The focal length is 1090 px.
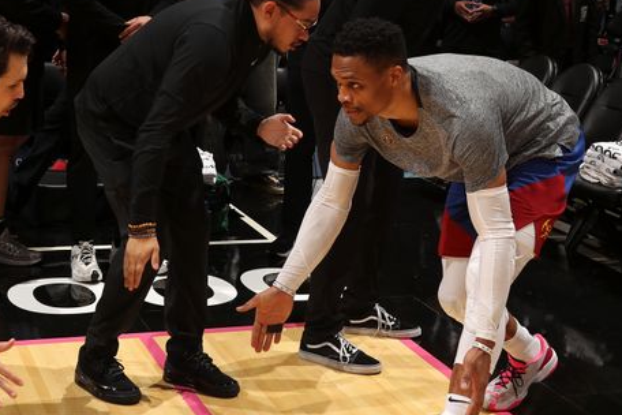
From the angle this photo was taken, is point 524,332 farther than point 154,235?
Yes

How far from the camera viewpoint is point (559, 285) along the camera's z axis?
562cm

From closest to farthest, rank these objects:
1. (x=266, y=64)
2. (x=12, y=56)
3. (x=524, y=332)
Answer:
(x=12, y=56) < (x=524, y=332) < (x=266, y=64)

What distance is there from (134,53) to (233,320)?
1.59m

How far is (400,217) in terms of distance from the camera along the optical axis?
22.0ft

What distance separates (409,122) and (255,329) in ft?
2.58

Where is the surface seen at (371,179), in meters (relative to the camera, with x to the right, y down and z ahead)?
(0.24, -0.11, 4.37)

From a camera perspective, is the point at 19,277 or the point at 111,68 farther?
the point at 19,277

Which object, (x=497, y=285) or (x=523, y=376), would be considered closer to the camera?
(x=497, y=285)

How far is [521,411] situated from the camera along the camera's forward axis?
13.4ft

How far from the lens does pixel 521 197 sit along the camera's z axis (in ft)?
11.7

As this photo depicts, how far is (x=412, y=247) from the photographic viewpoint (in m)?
6.10

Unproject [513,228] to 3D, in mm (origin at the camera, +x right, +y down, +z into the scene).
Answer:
(582, 61, 3157)

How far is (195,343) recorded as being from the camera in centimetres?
401

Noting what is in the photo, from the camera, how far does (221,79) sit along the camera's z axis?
3431mm

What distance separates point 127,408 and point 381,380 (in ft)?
3.32

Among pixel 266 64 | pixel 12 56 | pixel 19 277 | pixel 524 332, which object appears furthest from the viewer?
pixel 266 64

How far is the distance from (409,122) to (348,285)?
168 cm

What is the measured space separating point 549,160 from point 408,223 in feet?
9.80

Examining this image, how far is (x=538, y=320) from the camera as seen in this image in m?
5.11

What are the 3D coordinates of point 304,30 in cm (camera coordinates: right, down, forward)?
(-2, -56, 347)

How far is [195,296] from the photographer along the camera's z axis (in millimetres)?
3920

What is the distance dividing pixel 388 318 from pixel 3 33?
2.42m
